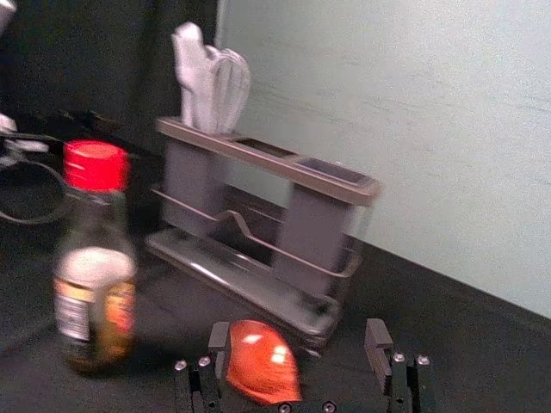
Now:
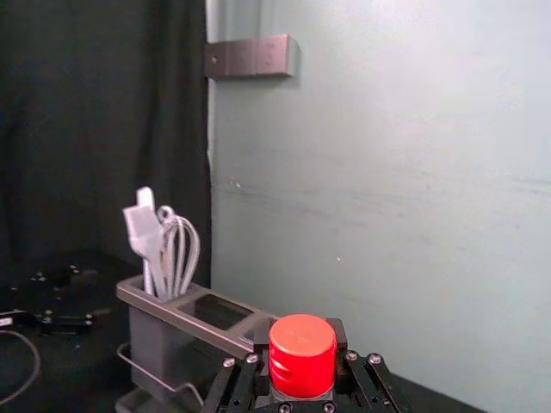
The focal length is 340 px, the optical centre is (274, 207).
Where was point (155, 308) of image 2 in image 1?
[204, 139]
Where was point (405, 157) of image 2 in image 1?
[425, 64]
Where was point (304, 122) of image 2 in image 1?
[326, 16]
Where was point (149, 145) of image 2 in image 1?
[155, 20]
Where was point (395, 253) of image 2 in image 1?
[396, 161]
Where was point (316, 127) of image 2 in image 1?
[338, 23]
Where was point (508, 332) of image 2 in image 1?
[484, 239]
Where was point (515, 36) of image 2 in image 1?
out of view
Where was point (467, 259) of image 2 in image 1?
[463, 171]
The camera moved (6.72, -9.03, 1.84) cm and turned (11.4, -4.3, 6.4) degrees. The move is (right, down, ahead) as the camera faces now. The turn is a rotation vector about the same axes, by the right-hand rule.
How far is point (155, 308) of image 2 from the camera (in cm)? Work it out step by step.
Same point in image 1: (204, 139)
Lens distortion: small
Without the rotation = (204, 139) rotated by (-11.4, 4.3, -6.4) degrees = (228, 214)
Disparity in y = 214 - 308 = -94 px
Pixels from centre = 214 - 207 = 7 px
Depth = (focal length * move down - pixels from centre * move ahead) / disparity = (340 * (-9.03) - 7 * 1.84) / (-94) = (-3070.2 - 12.88) / (-94) = -3083.08 / (-94) = 32.8 cm
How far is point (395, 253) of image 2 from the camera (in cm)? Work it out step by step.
Same point in image 1: (396, 161)
Lens distortion: small
Without the rotation = (396, 161) rotated by (-11.4, 4.3, -6.4) degrees = (422, 213)
Disparity in y = 213 - 253 = -40 px
Pixels from centre = 213 - 207 = 6 px
Depth = (focal length * move down - pixels from centre * move ahead) / disparity = (340 * (-9.03) - 6 * 1.84) / (-40) = (-3070.2 - 11.04) / (-40) = -3081.24 / (-40) = 77.0 cm
